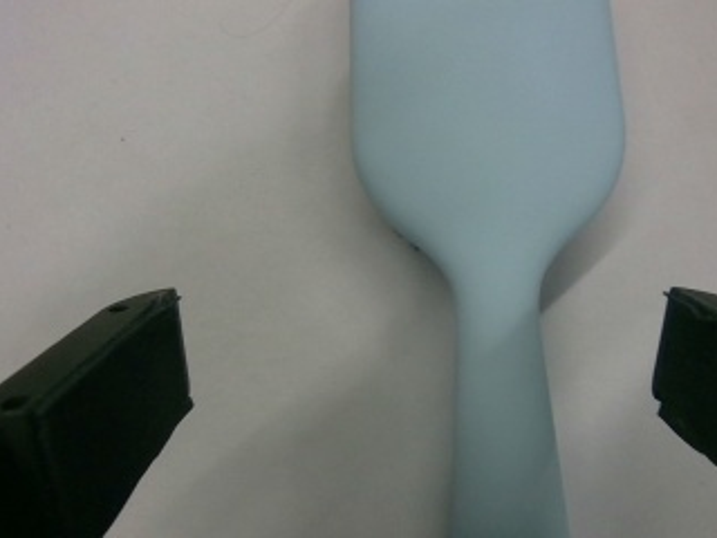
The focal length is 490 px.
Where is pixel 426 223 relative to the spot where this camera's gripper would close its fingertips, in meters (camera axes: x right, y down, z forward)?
(0.003, -0.020, 0.013)

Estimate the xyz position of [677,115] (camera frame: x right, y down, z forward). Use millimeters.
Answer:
(108, -52, 159)

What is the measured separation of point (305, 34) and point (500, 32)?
0.09 metres

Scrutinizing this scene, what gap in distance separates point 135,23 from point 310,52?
0.07 meters

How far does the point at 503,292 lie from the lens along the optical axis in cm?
12.0

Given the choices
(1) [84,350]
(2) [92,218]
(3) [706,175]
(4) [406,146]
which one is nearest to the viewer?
(1) [84,350]

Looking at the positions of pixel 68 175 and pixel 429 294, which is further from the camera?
pixel 68 175

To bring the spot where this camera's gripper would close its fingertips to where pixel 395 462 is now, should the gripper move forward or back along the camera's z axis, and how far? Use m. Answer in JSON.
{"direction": "forward", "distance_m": 0.023}

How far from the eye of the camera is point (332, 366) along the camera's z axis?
146 mm

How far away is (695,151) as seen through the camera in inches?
6.05

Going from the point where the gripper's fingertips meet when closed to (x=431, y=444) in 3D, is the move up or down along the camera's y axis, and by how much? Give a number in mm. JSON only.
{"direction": "down", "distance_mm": 42}

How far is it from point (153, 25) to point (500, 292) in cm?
17.2

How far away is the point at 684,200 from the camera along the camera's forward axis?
5.87 inches

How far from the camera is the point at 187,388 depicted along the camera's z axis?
0.09 metres

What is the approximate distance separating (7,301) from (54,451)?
5.21 inches

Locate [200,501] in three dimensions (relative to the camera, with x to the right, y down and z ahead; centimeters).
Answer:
(-4.4, 6.5, 13.9)

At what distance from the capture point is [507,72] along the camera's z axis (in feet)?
0.42

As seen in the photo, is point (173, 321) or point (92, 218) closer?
point (173, 321)

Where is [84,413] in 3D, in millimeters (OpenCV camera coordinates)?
(-36, 19, 65)

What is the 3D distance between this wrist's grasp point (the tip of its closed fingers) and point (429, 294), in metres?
0.04

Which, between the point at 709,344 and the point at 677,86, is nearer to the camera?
the point at 709,344

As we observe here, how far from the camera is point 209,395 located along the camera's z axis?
0.15 metres

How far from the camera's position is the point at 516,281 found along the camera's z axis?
4.74 inches

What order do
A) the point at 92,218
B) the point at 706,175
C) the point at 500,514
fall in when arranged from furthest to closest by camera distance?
the point at 92,218, the point at 706,175, the point at 500,514

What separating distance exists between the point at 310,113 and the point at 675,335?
137 millimetres

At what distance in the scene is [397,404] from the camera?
14.0 centimetres

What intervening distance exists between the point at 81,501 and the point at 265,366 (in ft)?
0.28
